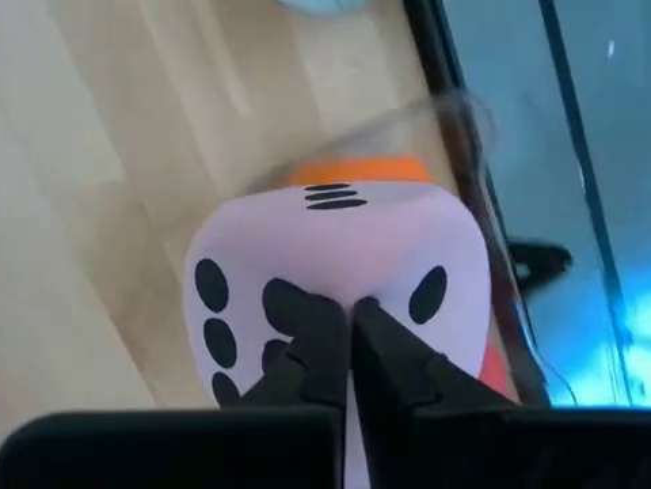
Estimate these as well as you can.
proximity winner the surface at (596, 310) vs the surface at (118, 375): The surface at (118, 375)
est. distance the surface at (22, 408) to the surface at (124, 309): 8.3 cm
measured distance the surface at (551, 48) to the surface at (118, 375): 170.1 cm
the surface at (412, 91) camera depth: 36.0 cm
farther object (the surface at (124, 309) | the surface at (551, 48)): The surface at (551, 48)
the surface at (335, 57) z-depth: 32.9 cm
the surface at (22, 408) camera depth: 26.0 cm
